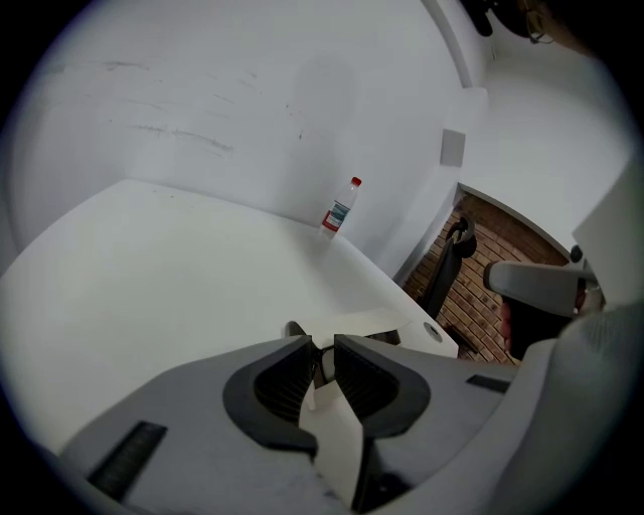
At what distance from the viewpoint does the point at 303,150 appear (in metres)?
0.413

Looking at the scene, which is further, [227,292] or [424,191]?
[424,191]

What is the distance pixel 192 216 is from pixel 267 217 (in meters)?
0.211

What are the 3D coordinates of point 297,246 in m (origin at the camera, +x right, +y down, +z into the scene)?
(-0.061, -0.024, 0.360)

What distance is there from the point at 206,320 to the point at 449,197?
1232mm

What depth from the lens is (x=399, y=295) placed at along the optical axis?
16.73 inches

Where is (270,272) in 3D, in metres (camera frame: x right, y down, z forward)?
(-0.083, 0.024, 0.234)

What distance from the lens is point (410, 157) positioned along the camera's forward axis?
0.632m

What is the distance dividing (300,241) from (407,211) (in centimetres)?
81.0

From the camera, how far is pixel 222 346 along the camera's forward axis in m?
0.110

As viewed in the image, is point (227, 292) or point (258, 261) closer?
point (227, 292)

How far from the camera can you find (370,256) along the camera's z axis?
953 mm

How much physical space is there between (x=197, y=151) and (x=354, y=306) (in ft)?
1.715

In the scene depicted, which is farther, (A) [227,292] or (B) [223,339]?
(A) [227,292]

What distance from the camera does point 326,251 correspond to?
42.8cm

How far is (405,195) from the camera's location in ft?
2.564

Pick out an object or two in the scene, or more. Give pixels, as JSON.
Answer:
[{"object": "glasses case", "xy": [294, 329]}]

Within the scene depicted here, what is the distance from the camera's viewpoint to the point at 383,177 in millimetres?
629
